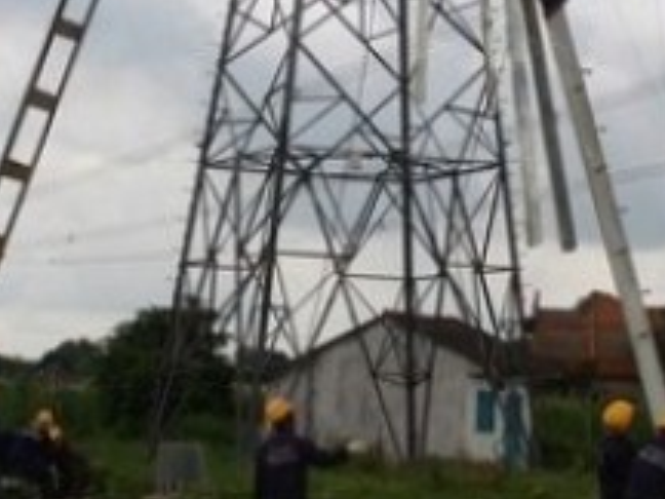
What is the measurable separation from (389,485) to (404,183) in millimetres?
7558

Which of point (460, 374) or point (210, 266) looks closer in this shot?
point (210, 266)

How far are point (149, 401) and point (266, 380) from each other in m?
11.0

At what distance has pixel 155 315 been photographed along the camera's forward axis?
190 ft

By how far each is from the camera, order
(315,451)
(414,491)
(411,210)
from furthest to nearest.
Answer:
(411,210)
(414,491)
(315,451)

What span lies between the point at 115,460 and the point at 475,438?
463 inches

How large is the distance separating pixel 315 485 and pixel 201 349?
13798mm

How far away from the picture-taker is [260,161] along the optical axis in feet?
114

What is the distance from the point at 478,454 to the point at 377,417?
439 cm

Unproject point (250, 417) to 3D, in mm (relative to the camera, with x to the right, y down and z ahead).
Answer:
(-1338, 2750, 36782)

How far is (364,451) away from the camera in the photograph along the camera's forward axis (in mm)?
39298

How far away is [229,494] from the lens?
2593cm

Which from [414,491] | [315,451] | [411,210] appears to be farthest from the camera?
[411,210]

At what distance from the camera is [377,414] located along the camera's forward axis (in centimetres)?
5007

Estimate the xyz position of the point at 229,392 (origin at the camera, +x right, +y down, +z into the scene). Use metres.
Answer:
(-2.22, 3.08, 48.25)

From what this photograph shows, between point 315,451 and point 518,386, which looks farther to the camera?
point 518,386

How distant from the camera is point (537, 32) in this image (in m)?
18.0

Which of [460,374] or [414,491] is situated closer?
[414,491]

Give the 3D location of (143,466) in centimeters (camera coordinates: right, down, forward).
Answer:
(-297, 340, 3520)

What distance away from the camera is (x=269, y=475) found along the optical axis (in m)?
17.1

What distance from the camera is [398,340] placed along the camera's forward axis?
39821 mm

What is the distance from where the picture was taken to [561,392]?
201 ft

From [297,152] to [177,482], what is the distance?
7.84 m
